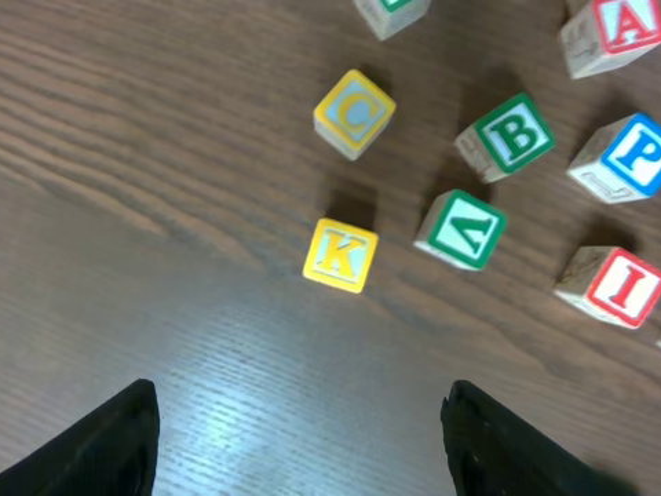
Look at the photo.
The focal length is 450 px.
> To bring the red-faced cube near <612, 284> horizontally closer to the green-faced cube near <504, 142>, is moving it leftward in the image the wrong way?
no
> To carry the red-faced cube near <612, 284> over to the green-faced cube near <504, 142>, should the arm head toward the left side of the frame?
yes
